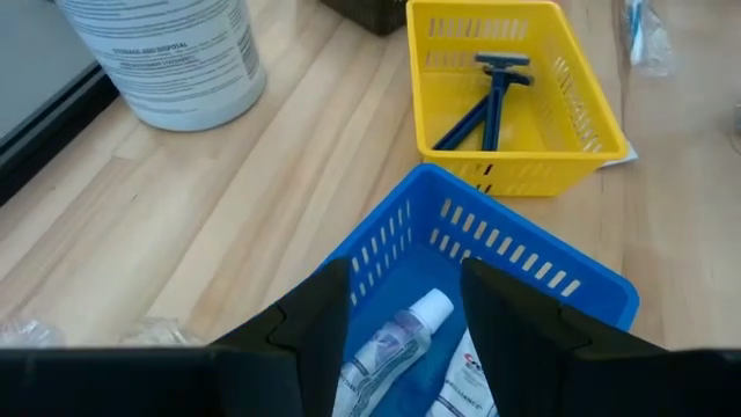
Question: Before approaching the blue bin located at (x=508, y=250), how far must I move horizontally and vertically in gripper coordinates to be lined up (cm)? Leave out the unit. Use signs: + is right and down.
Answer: +5.7, +2.7

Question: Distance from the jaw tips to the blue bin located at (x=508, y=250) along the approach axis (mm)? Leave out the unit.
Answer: 73

